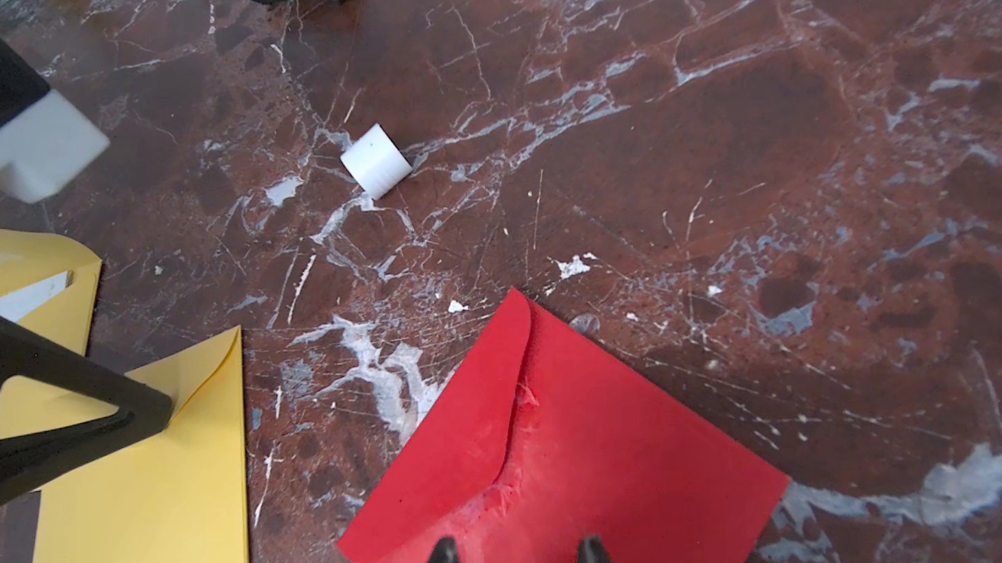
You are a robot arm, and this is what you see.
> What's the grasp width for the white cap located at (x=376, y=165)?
About 0.022 metres
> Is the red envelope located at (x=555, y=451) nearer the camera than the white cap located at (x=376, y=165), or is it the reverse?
The red envelope
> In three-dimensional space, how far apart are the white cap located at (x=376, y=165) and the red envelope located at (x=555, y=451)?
About 0.134 metres
